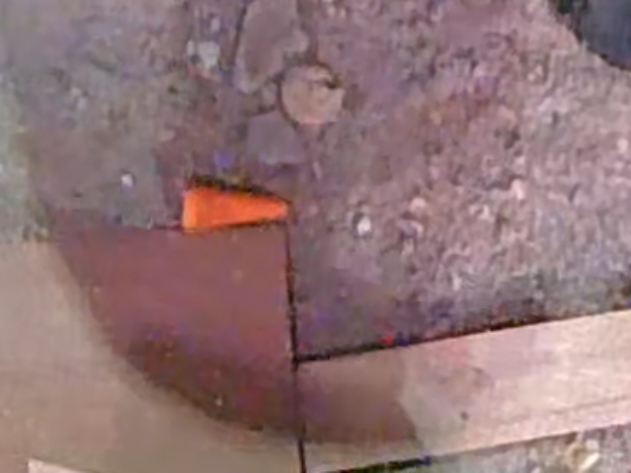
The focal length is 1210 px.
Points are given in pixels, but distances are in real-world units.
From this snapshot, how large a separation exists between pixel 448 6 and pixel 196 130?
9.8 centimetres

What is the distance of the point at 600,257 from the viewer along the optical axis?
407 millimetres

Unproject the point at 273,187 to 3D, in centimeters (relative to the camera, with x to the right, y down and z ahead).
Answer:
(-1.4, -1.6, 40.5)

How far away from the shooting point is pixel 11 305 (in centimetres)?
38.9

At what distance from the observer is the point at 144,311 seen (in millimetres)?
390

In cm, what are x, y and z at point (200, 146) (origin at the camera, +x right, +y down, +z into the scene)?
(-3.9, -3.0, 40.8)

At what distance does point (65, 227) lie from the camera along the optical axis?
0.399 m

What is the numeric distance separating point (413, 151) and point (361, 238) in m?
0.035

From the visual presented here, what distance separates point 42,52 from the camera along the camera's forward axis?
0.415 metres

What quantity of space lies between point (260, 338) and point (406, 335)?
47mm

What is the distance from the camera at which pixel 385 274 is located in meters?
0.402

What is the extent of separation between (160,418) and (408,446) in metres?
0.079

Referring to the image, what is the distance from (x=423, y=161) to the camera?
412 millimetres

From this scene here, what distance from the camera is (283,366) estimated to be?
386 mm

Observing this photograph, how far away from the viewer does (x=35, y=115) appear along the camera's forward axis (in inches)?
16.14

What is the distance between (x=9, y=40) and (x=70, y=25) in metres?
0.022

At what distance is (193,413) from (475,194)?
4.71 inches

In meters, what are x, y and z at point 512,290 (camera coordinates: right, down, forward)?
(0.064, 0.018, 0.404)
